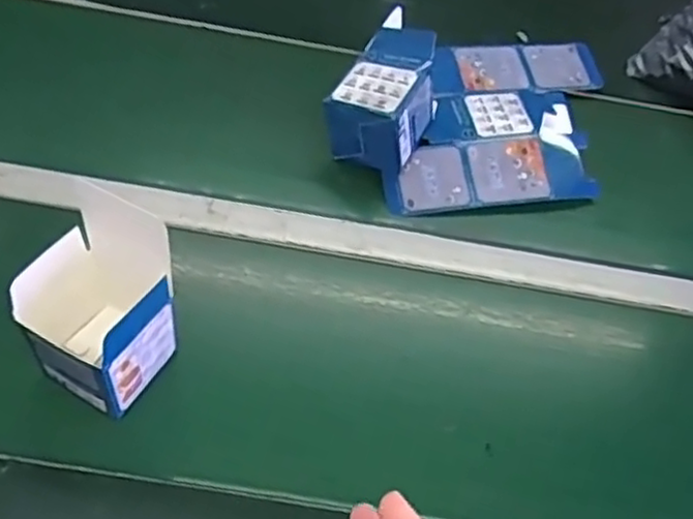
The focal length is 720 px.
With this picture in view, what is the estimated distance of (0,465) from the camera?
1.860 feet

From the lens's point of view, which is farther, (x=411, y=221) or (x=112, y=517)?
(x=411, y=221)

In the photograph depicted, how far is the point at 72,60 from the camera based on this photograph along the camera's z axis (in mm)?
836

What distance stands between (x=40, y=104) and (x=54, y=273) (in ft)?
1.192

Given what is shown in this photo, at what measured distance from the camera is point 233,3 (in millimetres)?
856

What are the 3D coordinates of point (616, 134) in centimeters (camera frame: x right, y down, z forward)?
(32.7, -15.1, 86.9)

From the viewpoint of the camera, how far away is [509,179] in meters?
0.765

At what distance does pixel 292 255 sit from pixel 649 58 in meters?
0.502

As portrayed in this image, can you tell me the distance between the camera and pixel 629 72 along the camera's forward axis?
87.2 centimetres

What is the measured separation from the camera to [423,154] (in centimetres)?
77.0

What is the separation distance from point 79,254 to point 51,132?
1.128ft

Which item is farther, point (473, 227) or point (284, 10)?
point (284, 10)

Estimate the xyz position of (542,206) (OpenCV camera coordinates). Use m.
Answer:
(0.209, -0.057, 0.769)

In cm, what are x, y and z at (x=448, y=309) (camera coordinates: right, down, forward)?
(9.9, 4.9, 69.9)

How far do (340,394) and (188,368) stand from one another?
0.140 meters

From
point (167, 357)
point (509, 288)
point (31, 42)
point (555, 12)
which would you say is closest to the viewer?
point (167, 357)

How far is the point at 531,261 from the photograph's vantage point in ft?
2.377

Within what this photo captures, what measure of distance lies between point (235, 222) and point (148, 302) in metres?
0.188

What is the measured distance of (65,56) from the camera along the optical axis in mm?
831

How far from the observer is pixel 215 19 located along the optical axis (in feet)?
2.799

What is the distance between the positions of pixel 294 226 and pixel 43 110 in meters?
0.357

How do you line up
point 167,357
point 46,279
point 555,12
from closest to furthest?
point 46,279 < point 167,357 < point 555,12

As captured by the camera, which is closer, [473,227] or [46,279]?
[46,279]
